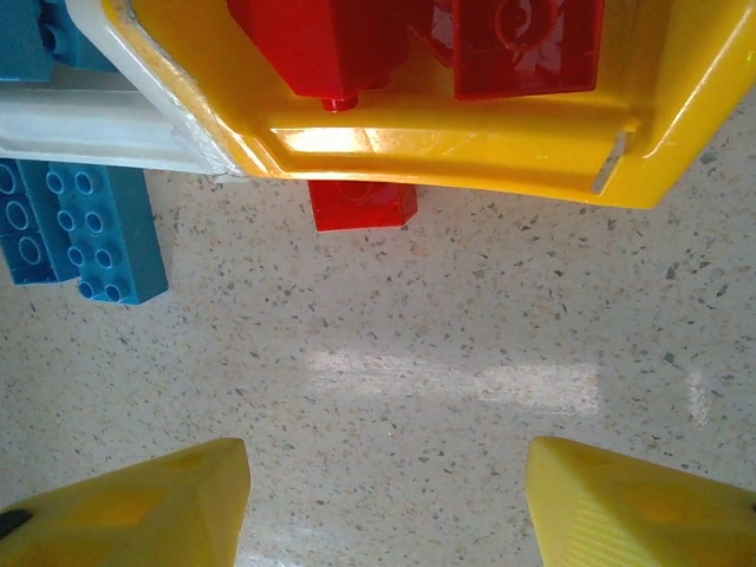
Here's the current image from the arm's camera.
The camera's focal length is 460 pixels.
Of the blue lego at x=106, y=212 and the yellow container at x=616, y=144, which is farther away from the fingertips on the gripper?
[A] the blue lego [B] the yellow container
A
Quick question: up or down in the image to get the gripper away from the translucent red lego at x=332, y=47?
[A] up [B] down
B
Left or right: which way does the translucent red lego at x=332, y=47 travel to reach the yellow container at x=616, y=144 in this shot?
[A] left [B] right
B
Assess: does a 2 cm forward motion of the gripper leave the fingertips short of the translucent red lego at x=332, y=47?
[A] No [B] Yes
B
